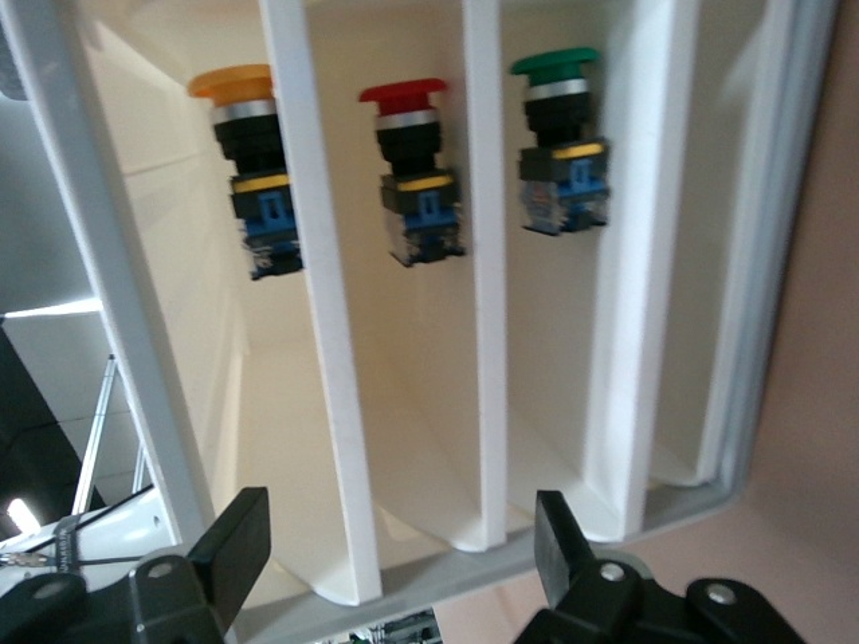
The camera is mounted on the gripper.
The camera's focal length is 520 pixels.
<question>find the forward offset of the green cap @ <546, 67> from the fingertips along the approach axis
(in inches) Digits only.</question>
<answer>2.8</answer>
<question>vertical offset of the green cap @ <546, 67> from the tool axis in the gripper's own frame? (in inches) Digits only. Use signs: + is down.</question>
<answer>-6.6</answer>
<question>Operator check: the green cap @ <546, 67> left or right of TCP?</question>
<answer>right</answer>
